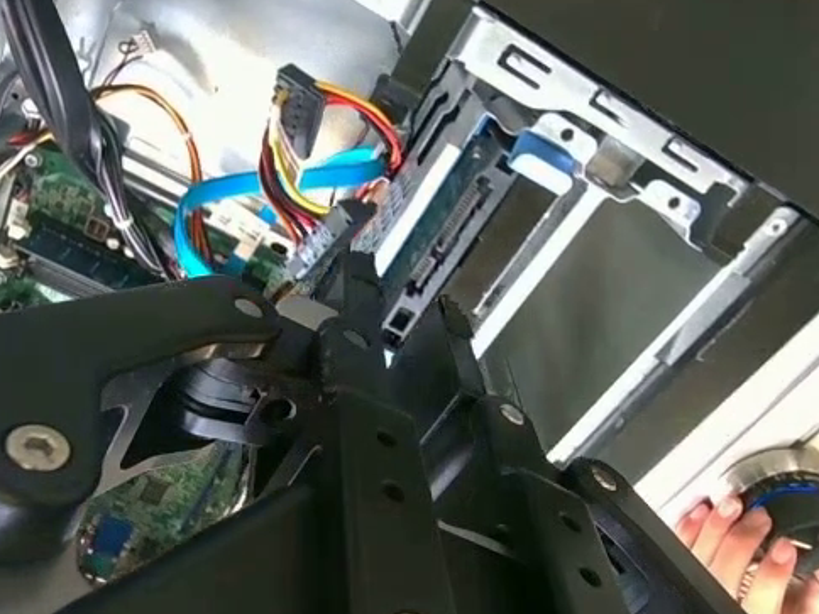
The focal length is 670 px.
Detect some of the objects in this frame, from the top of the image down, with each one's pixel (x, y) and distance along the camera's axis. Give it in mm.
black power connector: [303, 105]; 194 mm
blue flat cable: [357, 166]; 237 mm
green circuit board: [54, 188]; 331 mm
green circuit board: [163, 506]; 445 mm

